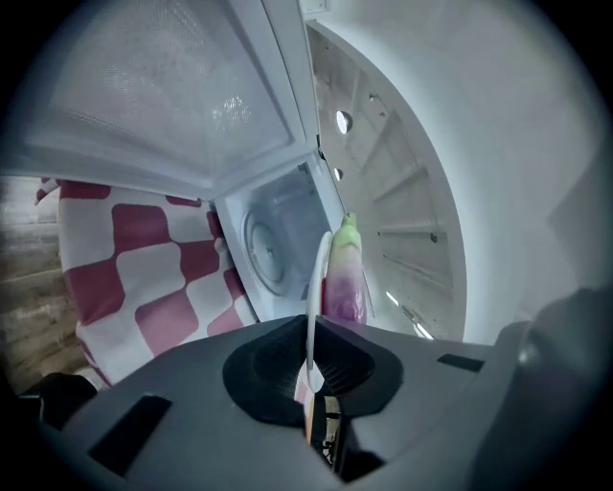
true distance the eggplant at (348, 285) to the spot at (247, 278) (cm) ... 23.9
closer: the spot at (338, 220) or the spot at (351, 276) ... spot at (351, 276)
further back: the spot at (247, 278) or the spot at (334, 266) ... spot at (247, 278)
